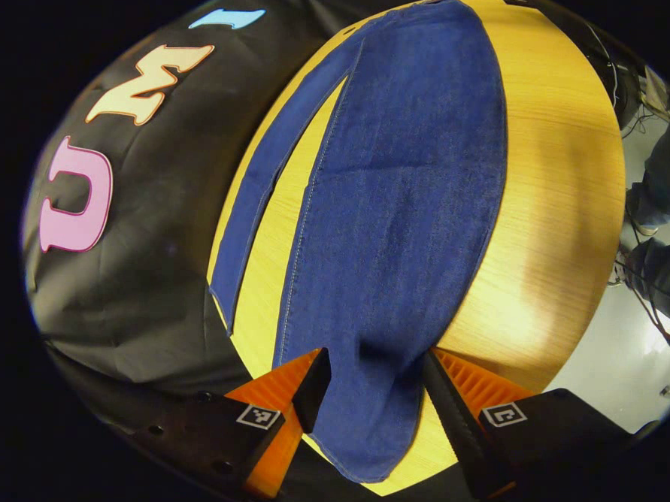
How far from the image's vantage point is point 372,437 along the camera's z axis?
15.1cm

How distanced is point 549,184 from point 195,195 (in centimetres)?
75.4

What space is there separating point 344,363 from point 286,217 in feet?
0.731

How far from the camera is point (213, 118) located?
532 millimetres

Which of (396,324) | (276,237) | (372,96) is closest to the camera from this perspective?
(396,324)

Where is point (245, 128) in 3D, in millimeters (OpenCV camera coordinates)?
(-288, -412, 608)

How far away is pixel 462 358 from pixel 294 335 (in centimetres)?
18.4

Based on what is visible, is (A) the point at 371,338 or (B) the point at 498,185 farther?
(A) the point at 371,338

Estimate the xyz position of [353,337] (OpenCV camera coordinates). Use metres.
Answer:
(0.013, 0.081, 0.186)

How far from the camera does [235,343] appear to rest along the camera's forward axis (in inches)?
16.65

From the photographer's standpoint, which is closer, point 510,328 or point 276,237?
point 510,328

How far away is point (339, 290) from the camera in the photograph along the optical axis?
209 millimetres

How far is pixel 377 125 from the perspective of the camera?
213mm

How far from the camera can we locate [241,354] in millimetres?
393

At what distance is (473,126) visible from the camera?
0.136 metres

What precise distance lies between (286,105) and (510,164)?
525mm

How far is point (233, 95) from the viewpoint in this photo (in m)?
0.527

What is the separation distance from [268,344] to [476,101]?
394 mm

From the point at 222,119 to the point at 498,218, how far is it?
29.16 inches

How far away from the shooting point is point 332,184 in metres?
0.244

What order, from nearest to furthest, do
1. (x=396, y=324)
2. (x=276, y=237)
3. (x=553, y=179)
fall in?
(x=553, y=179) < (x=396, y=324) < (x=276, y=237)

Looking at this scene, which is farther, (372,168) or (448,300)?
(372,168)

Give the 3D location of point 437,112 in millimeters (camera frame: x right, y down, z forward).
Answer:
(81, -138, 162)
